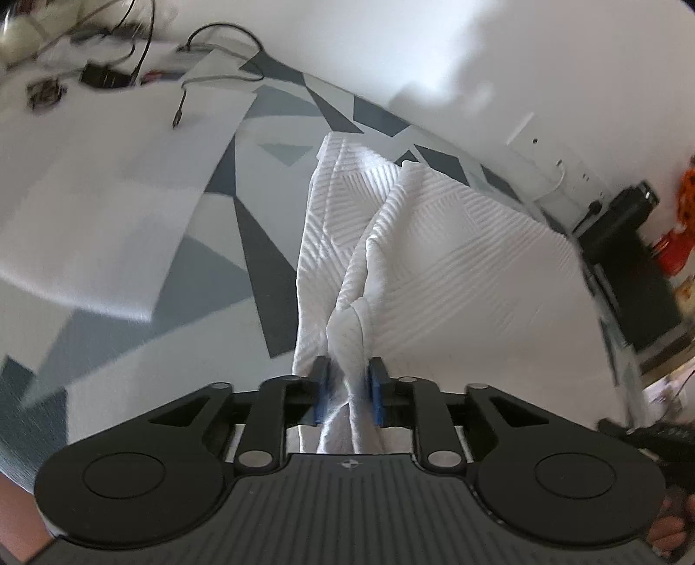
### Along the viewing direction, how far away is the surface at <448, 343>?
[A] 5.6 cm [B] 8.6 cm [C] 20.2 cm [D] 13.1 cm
C

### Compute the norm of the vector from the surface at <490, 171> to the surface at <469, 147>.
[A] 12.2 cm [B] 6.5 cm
B

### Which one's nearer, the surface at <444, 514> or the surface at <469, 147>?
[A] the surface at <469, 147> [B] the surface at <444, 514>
B

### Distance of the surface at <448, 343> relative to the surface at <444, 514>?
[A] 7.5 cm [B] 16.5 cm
B

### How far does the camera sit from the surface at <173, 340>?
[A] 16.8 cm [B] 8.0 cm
A

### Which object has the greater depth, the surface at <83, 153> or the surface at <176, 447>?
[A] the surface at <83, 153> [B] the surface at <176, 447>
A

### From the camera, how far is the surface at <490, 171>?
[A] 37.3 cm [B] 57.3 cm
B

